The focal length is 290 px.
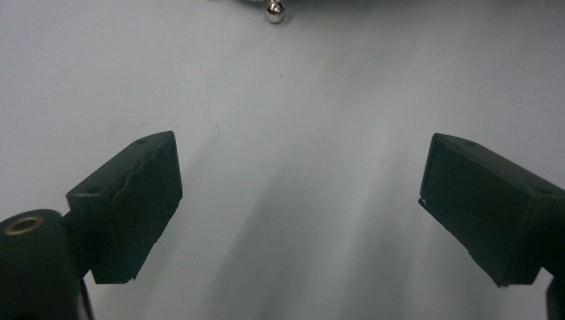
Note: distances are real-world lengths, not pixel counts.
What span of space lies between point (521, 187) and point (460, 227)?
0.021m

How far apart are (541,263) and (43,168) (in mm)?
205

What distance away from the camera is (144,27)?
0.199 metres

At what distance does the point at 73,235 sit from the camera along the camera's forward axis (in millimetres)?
62

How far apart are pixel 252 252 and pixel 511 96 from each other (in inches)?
5.55

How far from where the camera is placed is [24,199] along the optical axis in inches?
5.66

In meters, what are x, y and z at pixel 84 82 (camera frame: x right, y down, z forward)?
(-0.124, -0.049, 0.180)

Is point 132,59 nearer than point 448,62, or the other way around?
point 448,62

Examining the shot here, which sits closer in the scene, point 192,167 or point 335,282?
point 335,282

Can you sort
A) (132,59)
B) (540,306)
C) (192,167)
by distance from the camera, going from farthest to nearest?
(132,59) → (192,167) → (540,306)

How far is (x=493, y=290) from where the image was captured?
0.335 ft

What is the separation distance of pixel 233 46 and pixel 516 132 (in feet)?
0.508

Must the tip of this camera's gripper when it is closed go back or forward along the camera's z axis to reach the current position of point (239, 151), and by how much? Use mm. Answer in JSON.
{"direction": "forward", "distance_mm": 34}

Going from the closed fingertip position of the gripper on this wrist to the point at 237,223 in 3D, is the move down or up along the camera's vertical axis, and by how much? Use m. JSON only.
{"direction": "down", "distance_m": 0.032}

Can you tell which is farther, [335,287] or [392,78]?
[392,78]

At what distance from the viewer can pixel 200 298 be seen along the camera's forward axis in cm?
11.3

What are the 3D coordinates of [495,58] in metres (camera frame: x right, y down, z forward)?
(0.110, -0.053, 0.149)

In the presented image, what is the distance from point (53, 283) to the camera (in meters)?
0.049

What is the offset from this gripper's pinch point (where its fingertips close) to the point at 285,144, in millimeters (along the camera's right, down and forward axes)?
(-3, -3, 33)

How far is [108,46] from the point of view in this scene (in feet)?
0.635

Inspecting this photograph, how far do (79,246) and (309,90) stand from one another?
123 mm

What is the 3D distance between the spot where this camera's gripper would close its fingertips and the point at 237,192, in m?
0.040

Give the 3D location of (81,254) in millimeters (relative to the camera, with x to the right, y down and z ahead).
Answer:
(-43, 20, 62)

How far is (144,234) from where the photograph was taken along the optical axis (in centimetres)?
7.3

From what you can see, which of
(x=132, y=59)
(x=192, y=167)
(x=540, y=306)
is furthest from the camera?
(x=132, y=59)

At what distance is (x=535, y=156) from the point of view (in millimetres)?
123
